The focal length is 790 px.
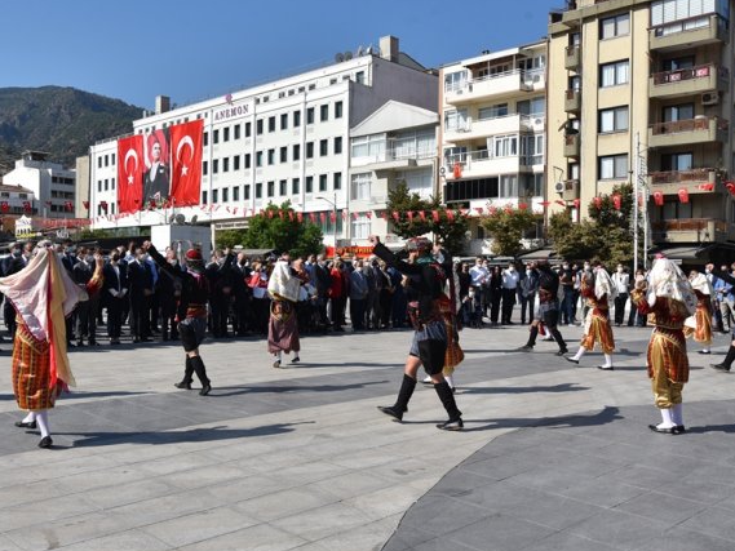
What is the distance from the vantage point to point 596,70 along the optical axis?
45.1m

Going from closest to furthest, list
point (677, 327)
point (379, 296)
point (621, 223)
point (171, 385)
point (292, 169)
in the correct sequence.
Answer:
point (677, 327) → point (171, 385) → point (379, 296) → point (621, 223) → point (292, 169)

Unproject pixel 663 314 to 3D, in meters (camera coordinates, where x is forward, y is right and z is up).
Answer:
(8.41, 3.10, -0.41)

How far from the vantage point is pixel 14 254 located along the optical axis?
14874 mm

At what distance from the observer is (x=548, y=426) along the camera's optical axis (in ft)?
27.6

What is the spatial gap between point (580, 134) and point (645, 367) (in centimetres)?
3405

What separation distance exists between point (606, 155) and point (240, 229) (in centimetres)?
3237

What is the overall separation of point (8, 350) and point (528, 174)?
3897 cm

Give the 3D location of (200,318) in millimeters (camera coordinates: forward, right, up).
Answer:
(10182, -2181, -558)

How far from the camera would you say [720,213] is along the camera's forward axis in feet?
139

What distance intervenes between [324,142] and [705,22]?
30.4 meters

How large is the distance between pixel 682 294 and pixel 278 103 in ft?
204

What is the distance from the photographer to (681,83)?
41.6m

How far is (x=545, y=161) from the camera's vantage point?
156ft

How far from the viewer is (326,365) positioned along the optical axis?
42.7 feet

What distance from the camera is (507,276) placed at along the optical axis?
24149 mm

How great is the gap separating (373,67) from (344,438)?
2334 inches

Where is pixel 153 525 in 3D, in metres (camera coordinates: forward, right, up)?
(5.00, -1.38, -1.61)

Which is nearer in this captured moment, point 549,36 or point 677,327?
point 677,327

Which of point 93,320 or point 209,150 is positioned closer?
point 93,320

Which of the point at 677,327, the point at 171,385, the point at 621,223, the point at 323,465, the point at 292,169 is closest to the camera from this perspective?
the point at 323,465

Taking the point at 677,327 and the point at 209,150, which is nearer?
the point at 677,327

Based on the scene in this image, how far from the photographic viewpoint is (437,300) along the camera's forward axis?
27.2ft
